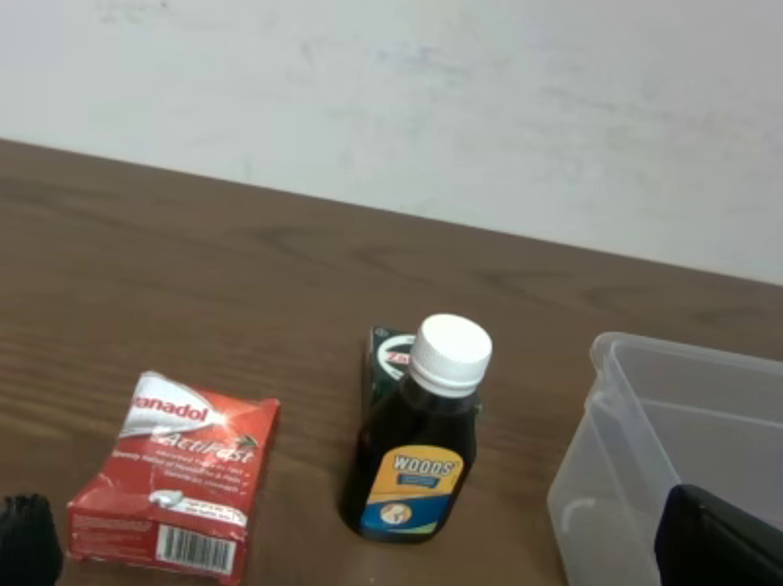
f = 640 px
The remaining forward travel before the fingers are even with the red box at column 178, row 477 is 13 cm.
In this image, the red box at column 178, row 477 sits on the gripper's left.
The white cap at column 452, row 352 sits 16 cm from the gripper's fingertips.
